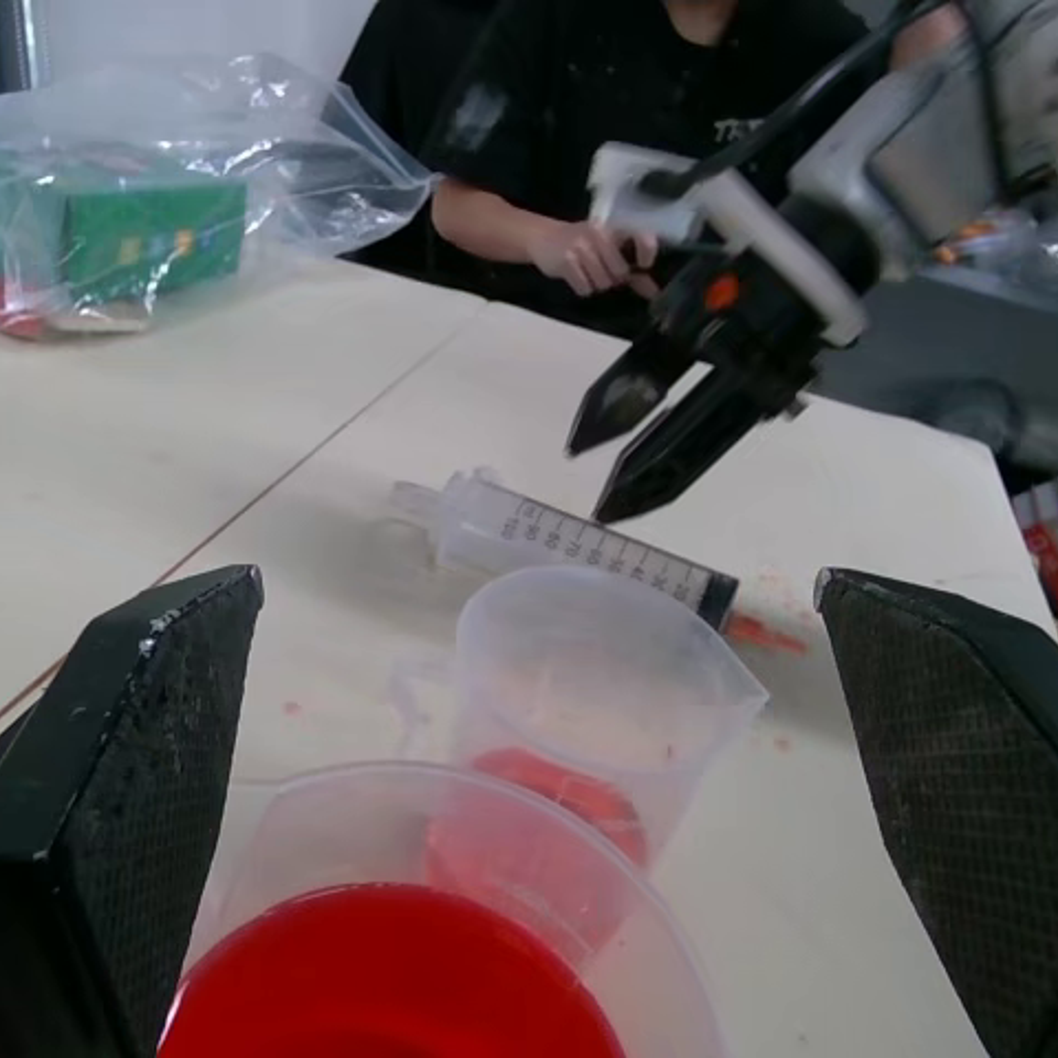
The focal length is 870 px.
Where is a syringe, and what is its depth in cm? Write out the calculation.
Pixel: (492, 530)
Opposite edges: (392, 503), (736, 581)
Span in pixels = √((736 − 392)² + (581 − 503)²) = 353 px
True span ≈ 16.7 cm
Distance = focal length × true span ÷ span in pixels = 870 × 16.7 ÷ 353 = 41.2 cm
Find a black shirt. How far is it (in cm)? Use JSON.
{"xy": [567, 76], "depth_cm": 89.1}
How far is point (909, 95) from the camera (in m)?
0.263
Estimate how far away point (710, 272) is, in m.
0.296
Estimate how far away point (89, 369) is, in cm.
49.4
